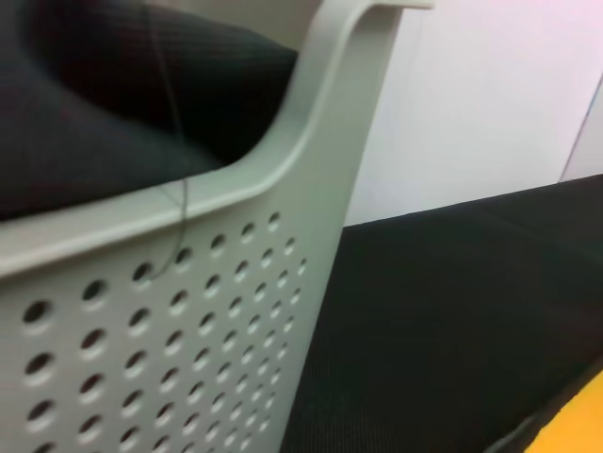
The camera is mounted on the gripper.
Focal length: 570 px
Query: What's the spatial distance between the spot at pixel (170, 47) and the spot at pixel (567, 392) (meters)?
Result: 0.326 m
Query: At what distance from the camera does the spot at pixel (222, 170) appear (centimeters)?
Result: 11.2 cm
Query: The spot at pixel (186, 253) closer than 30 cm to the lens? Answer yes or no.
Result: yes
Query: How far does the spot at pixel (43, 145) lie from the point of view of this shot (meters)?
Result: 0.079 m
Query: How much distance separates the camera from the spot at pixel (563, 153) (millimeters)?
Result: 756 mm
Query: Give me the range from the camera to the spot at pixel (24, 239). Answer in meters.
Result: 0.079 m
